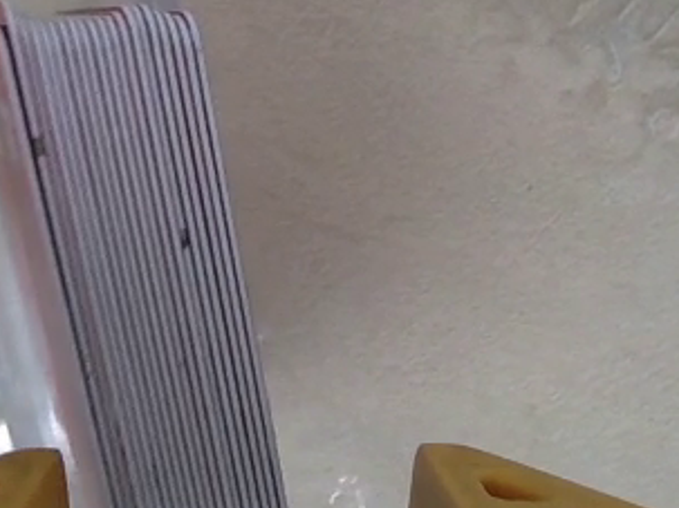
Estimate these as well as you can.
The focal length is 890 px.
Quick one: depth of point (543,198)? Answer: 17.0 cm
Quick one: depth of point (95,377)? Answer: 9.0 cm
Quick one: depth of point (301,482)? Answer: 18.8 cm
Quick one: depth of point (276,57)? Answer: 15.9 cm
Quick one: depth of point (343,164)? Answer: 16.6 cm
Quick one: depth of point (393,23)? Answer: 15.8 cm
